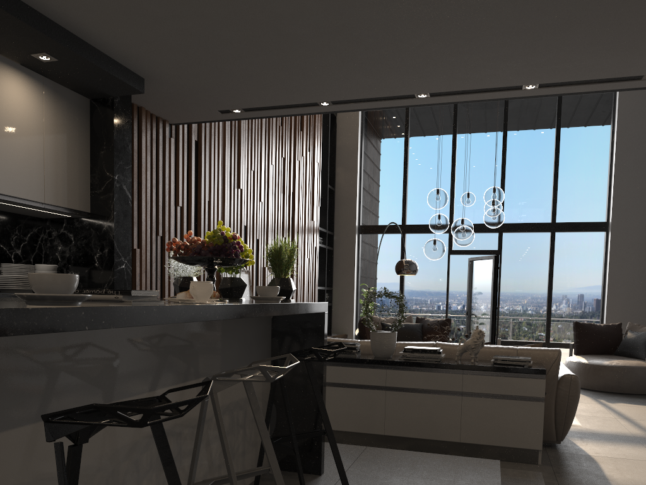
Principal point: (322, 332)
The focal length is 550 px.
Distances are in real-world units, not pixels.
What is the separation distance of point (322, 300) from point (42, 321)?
9007 millimetres

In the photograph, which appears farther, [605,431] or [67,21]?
[605,431]

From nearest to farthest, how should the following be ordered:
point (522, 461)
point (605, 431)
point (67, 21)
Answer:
point (67, 21), point (522, 461), point (605, 431)

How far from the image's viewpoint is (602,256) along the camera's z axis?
9.33m

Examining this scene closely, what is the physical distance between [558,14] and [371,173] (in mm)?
7700

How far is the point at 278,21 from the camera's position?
9.73ft

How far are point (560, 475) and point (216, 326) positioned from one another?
269 cm

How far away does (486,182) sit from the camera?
9.81 m

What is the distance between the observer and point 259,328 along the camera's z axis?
279 cm

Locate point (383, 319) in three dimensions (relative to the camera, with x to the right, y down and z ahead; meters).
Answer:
(0.96, -0.21, 8.83)

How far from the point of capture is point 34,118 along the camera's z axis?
3.48 m

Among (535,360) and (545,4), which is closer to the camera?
(545,4)

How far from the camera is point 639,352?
7.55 m

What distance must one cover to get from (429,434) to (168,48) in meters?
3.16

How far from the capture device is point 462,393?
13.5 feet

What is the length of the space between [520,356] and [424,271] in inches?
236

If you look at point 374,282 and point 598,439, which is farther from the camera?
point 374,282

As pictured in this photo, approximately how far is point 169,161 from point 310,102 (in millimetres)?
1409

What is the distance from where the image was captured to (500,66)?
347cm

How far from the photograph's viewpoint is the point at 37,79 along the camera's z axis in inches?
138

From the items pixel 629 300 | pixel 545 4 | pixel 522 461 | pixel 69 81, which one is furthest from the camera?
pixel 629 300

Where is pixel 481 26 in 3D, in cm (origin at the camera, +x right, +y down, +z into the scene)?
(85, -164, 297)

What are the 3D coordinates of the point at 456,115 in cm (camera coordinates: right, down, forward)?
(237, -384, 979)
